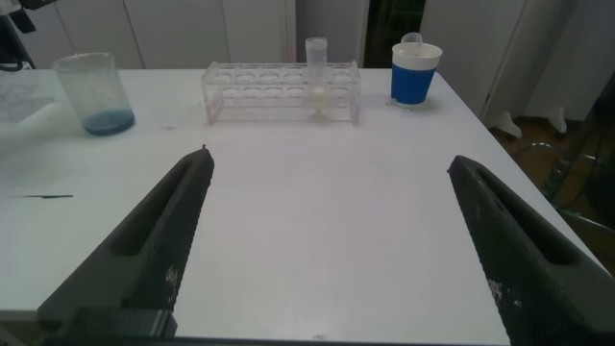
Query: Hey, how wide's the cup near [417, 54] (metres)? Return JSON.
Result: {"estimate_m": 0.066}
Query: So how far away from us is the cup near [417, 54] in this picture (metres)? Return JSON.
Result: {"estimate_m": 0.495}
